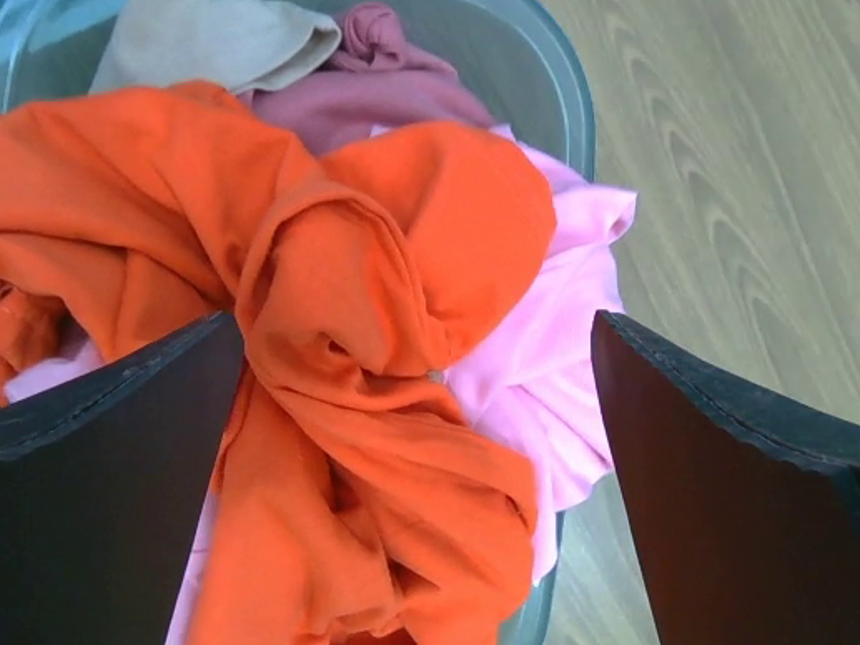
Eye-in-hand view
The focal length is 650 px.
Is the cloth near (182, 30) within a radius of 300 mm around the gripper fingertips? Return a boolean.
true
